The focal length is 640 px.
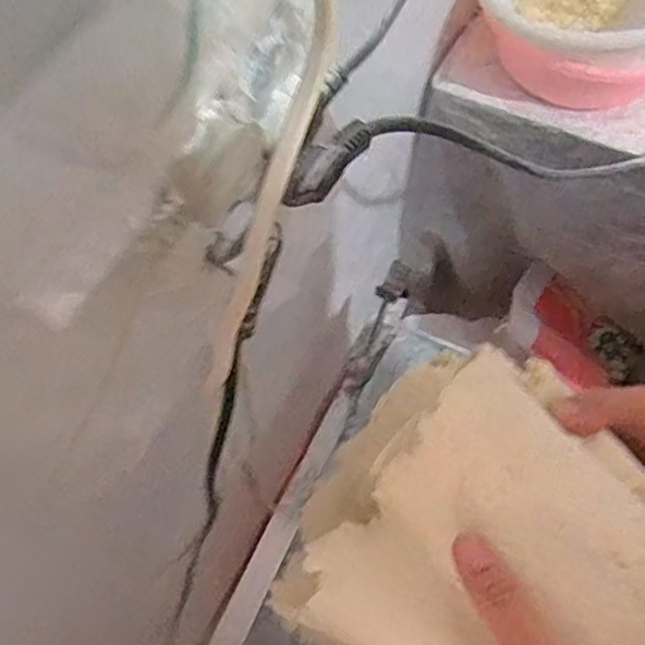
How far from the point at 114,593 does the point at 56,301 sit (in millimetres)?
508

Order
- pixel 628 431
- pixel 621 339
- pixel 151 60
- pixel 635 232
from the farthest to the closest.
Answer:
1. pixel 621 339
2. pixel 635 232
3. pixel 628 431
4. pixel 151 60

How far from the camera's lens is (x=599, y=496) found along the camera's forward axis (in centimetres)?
32.7

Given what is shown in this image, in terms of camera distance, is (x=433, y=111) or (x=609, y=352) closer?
(x=433, y=111)

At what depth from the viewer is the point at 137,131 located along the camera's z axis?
19.0 cm

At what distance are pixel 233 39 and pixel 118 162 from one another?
59 mm

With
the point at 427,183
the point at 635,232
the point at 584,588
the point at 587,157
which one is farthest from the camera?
the point at 427,183

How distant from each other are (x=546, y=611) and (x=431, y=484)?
0.081 m

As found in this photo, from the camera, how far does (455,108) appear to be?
0.772 metres

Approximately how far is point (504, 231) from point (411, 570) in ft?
2.538

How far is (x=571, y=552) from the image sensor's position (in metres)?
0.314

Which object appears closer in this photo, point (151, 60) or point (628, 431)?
point (151, 60)

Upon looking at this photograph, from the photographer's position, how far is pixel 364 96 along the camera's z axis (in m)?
0.801

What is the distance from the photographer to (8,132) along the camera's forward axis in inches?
7.05

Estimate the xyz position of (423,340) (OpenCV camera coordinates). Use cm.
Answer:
(14.1, 2.5, 89.4)

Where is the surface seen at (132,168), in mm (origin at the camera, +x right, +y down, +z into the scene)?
(-57, -47, 193)

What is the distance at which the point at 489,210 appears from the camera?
0.991 metres

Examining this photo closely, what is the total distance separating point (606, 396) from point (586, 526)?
102 millimetres

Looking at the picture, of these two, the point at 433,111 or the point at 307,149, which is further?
the point at 433,111

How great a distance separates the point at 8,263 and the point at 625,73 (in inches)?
26.34

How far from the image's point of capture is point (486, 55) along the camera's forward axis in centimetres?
77.3

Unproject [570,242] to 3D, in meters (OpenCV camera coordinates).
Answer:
(0.359, -0.116, 0.928)

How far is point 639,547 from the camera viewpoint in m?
0.311
